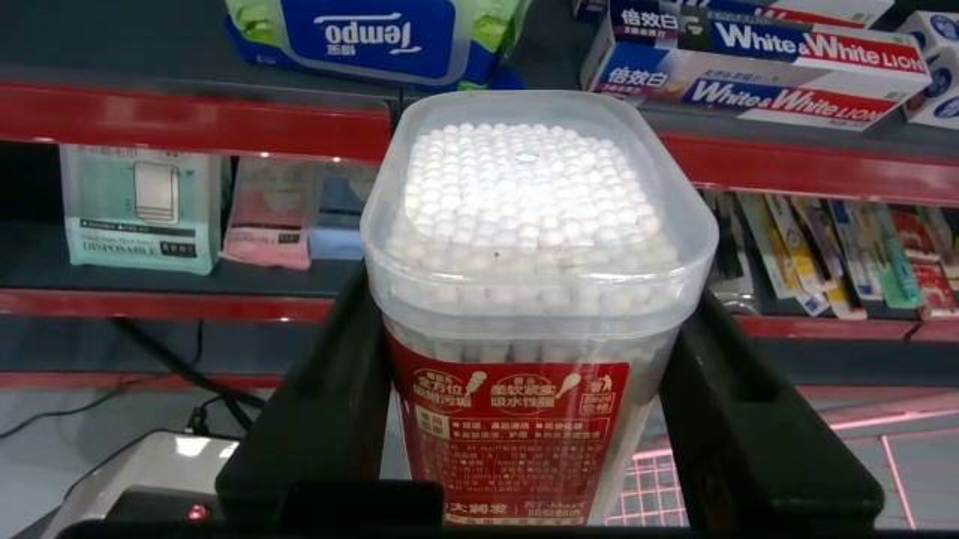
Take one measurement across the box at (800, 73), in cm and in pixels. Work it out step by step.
Actual span ≈ 23.2 cm
Opposite edges: (594, 44), (919, 90)
Span in pixels = sqrt((919 - 594)^2 + (90 - 44)^2) = 328 px
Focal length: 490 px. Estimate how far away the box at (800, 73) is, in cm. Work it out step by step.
Distance = focal length * actual span / span in pixels = 490 * 23.2 / 328 = 34.7 cm
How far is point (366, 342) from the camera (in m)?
0.09
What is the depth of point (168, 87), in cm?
30.9
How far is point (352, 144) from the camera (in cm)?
34.0
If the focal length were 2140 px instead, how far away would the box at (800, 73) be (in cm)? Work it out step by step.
Distance = focal length * actual span / span in pixels = 2140 * 23.2 / 328 = 151.4 cm
